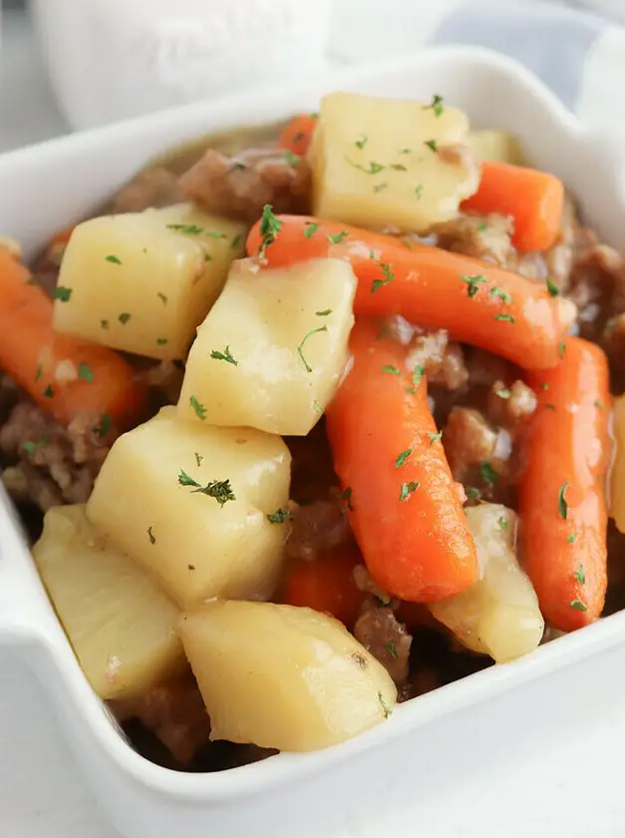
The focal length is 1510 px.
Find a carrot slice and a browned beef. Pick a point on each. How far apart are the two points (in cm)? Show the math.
Carrot slice: at (433, 287), depth ≈ 25.1 cm
Browned beef: at (247, 183), depth ≈ 26.3 cm
Gap in the image plane ≈ 3.7 cm
Depth gap = 26.3 − 25.1 = 1.2 cm
Straight-line distance = √(gap in the image plane² + depth gap²) = √(3.7² + 1.2²) = 3.9 cm
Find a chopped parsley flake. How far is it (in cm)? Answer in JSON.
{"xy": [209, 488], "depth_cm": 22.6}
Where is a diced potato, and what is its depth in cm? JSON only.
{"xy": [284, 676], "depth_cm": 21.3}
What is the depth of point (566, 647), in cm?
22.3
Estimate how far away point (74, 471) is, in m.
0.26
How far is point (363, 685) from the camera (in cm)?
21.6
